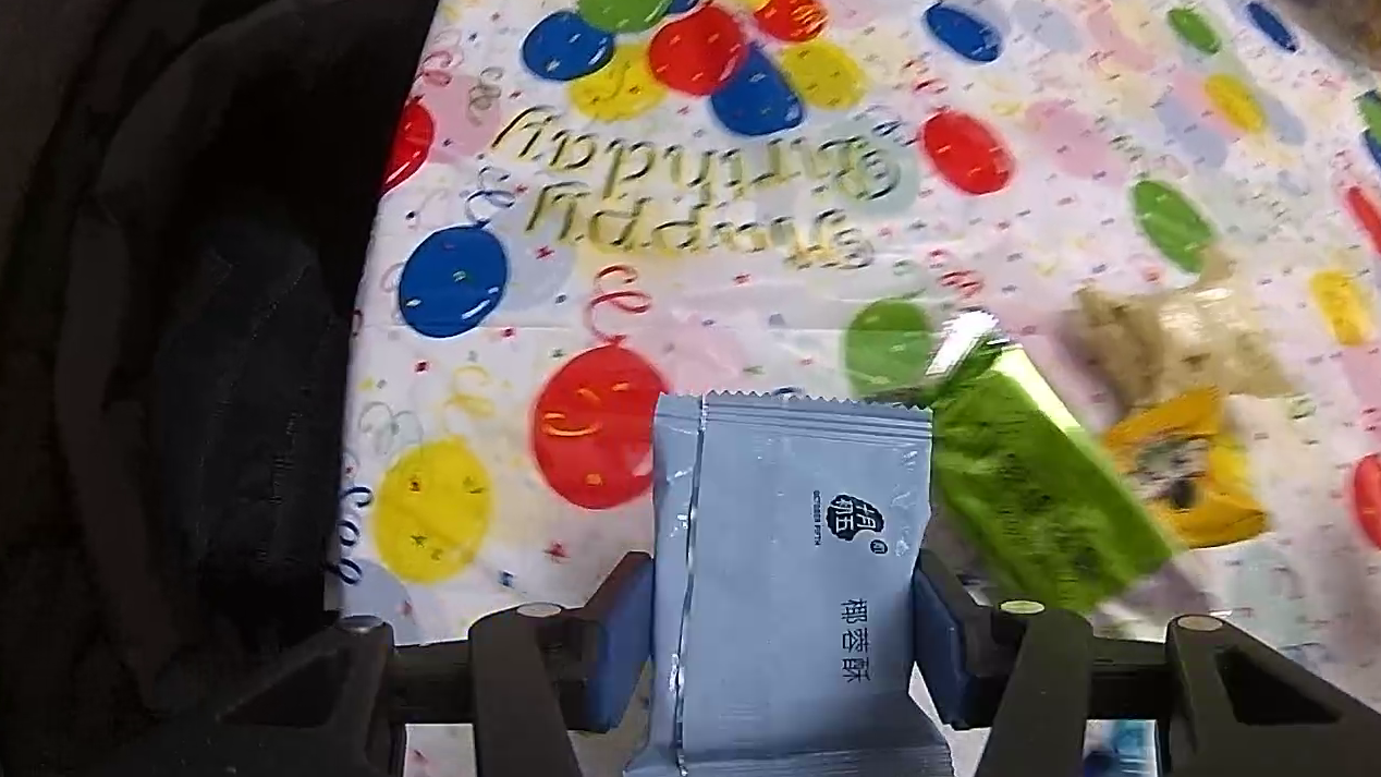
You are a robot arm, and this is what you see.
[INFO] the green packet located at (1027, 484) aperture needed: 46 mm
[INFO] spatial distance the green packet located at (1027, 484) to the balloon-print birthday cloth located at (736, 114): 186 mm
[INFO] farther of the yellow packet located at (1178, 454) and the light blue snack packet located at (791, 508): the yellow packet
[INFO] the balloon-print birthday cloth distance from viewpoint: 315 mm
